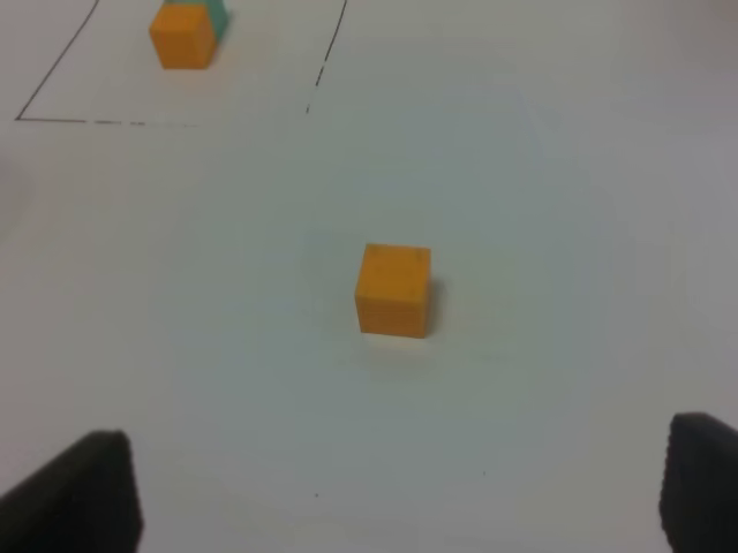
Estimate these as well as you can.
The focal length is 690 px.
open gripper how much for the orange cube, in centimeters? 4.2 centimeters
camera to the orange cube distance pls
(in centimeters) 39.0 centimeters
